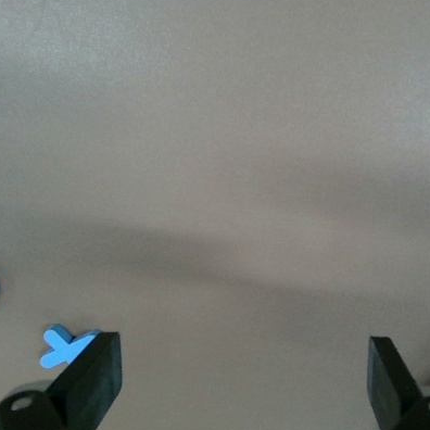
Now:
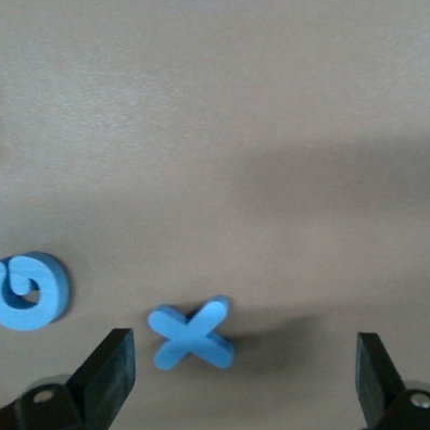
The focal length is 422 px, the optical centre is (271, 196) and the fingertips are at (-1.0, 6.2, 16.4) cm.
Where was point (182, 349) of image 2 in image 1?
[61, 358]
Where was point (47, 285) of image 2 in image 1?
out of view
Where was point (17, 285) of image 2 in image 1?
out of view
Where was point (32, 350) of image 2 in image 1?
out of view
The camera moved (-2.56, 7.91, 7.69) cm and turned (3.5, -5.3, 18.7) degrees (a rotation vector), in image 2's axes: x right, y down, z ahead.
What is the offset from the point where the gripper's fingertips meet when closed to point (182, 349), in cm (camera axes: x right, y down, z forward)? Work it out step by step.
In image 1: (61, 358)
Lens distortion: small
With the camera's turn undone = (61, 358) rotated by (-3.5, 5.3, -18.7) degrees = (167, 435)
Parallax in y = 435 - 349 = 86 px
Pixels from centre = 435 - 196 = 239 px
Depth = (focal length · move down - pixels from centre · move ahead) / parallax = (422 · 7.91 - 239 · 7.69) / 86 = (3338.02 - 1837.91) / 86 = 1500.11 / 86 = 17.4 cm
Right of the camera = (x - centre x) · depth / focal length = (182 - 271) · 17.4 / 422 = -3.7 cm
Down from the camera = (y - centre y) · depth / focal length = (349 - 196) · 17.4 / 422 = 6.3 cm
From the fingertips = (right, down, depth) - fingertips = (-3.7, 6.3, 17.4) - (-1.0, 6.2, 16.4) = (-2.7, 0.1, 1.0) cm
Would closing now pinch that exact spot? maybe
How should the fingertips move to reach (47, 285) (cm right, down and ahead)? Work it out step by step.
In image 1: out of view, so can't triangulate
Estimated depth ≈ 16.7 cm
Right of the camera = (x - centre x) · depth / focal length = (47 - 271) · 16.7 / 422 = -8.9 cm
Down from the camera = (y - centre y) · depth / focal length = (285 - 196) · 16.7 / 422 = 3.5 cm
From the fingertips = (right, down, depth) - fingertips = (-8.9, 3.5, 16.7) - (-1.0, 6.2, 16.4) = (-7.9, -2.7, 0.3) cm
Would closing now pinch that exact spot? no
